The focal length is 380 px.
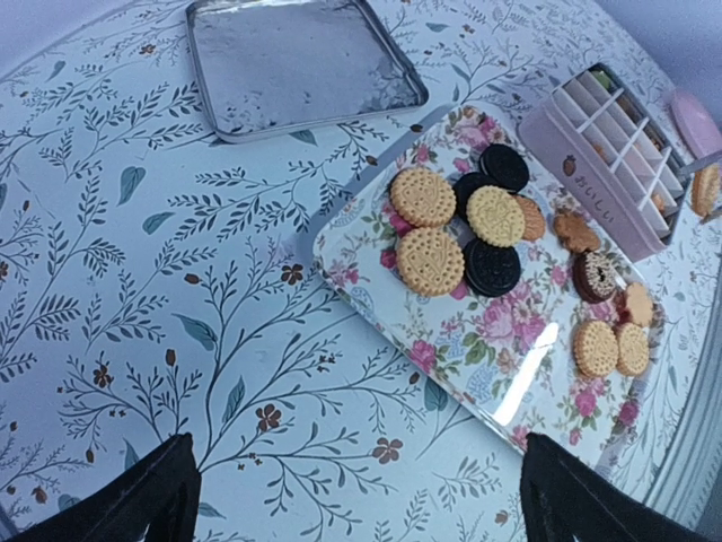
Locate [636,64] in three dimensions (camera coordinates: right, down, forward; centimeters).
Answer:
(51.0, -36.8, 50.8)

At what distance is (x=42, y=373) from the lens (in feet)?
0.592

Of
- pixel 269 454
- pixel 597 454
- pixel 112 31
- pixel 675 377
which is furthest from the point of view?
pixel 675 377

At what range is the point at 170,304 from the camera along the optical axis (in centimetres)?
21.7

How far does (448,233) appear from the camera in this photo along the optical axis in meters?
0.274

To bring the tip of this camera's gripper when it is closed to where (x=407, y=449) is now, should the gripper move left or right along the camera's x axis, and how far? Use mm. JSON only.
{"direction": "right", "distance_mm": 31}

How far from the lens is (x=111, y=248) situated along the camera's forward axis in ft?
0.711

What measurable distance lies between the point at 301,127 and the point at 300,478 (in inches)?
9.36

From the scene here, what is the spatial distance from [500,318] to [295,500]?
18.4cm

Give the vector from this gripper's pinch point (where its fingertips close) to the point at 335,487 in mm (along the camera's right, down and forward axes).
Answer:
(-14, 81, 112)

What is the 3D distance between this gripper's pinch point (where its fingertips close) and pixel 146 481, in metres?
0.054

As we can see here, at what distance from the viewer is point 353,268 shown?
25.0 cm

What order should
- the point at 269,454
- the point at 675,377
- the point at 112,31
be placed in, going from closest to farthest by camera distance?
the point at 269,454 → the point at 112,31 → the point at 675,377

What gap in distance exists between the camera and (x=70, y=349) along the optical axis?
191 millimetres

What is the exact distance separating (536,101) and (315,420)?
1.252ft

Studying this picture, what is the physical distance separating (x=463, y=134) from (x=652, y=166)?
0.763ft

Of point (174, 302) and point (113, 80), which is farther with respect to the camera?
point (113, 80)

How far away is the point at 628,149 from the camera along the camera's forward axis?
31.0cm

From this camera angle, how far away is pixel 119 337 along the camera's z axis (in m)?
0.202

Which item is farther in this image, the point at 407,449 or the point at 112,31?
the point at 112,31

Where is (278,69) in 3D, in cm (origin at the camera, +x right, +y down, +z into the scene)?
(-6.7, -16.5, 29.0)

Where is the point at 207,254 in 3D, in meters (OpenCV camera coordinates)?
(-0.096, -0.007, 0.232)

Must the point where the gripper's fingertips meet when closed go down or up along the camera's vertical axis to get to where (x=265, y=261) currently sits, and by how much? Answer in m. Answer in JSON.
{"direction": "up", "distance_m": 0.055}

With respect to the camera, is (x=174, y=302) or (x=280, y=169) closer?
(x=174, y=302)

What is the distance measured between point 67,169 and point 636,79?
0.776 meters

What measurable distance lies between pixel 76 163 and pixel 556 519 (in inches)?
13.09

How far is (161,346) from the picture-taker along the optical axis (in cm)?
20.8
